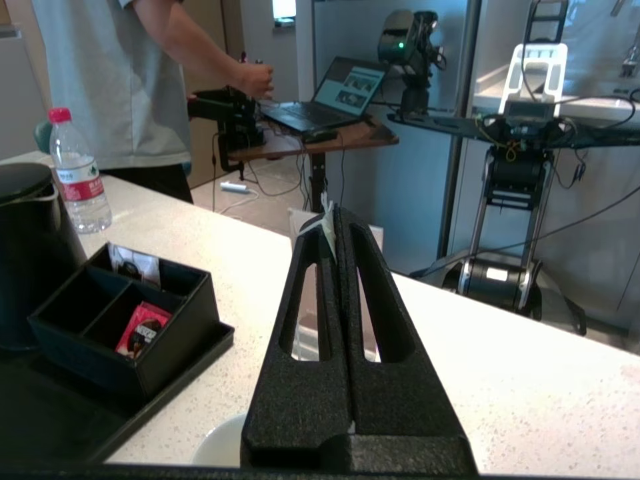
From the lens, pixel [72, 267] is about 50.0 cm away.
In camera coordinates, pixel [331, 435] has a depth of 6.8 cm.
From the camera, pixel [238, 197] is more distant than pixel [401, 185] by 95.6 cm.
The camera sees pixel [153, 208] at a depth of 80.8 cm.
The straight-line distance between pixel [238, 197] and pixel [98, 129] is 164.3 cm.
Comparing pixel [98, 129] and pixel [419, 265], the smaller distance from the camera belongs to pixel [98, 129].
